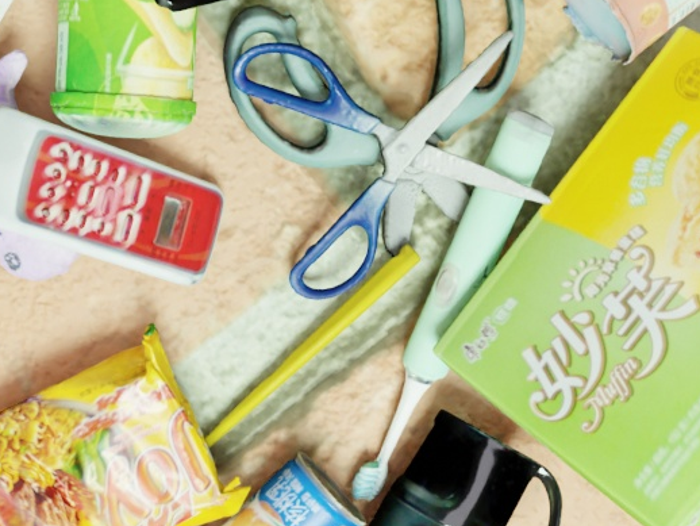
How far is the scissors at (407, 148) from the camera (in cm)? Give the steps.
Edges: (290, 270), (546, 196)
Actual size across the line of sight ≈ 13.4 cm
Size in pixels = √((546 − 290)² + (270 − 196)²) = 266 px
Focal length ≈ 1240 px
Depth = focal length × actual size / size in pixels = 1240 × 13.4 / 266 = 62.5 cm
